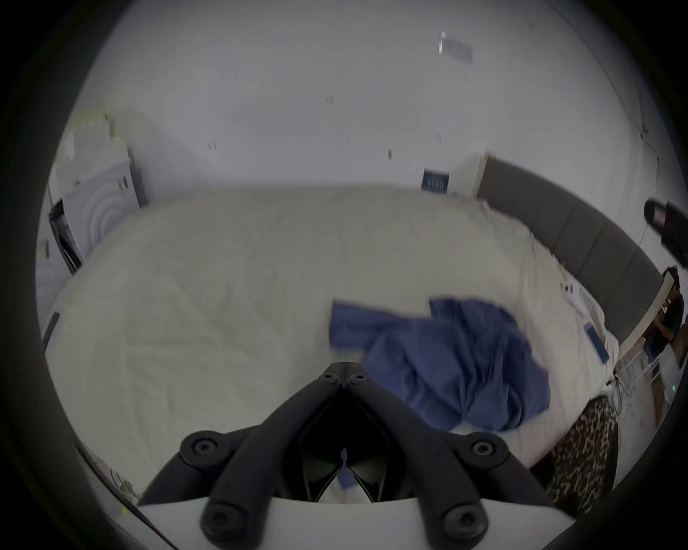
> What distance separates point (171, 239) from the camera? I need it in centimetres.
47.3 cm.
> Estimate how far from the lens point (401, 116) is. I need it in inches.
32.4 in.
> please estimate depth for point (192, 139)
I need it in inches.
29.7 in.
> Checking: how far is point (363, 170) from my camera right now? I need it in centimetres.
101.0 cm.
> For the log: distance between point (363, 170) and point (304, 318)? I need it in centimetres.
95.7 cm.
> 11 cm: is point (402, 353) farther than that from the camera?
Yes.
